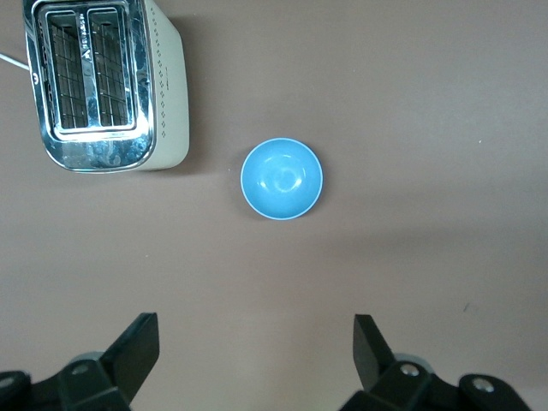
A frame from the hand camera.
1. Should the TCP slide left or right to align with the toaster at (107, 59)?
left
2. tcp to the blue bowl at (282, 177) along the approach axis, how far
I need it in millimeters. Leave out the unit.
428
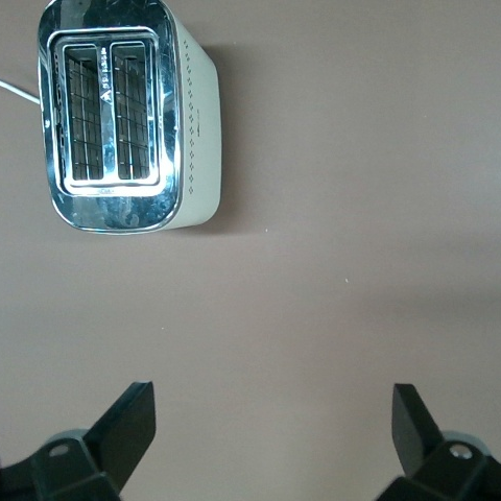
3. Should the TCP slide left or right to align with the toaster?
left
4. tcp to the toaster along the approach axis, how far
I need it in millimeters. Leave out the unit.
323
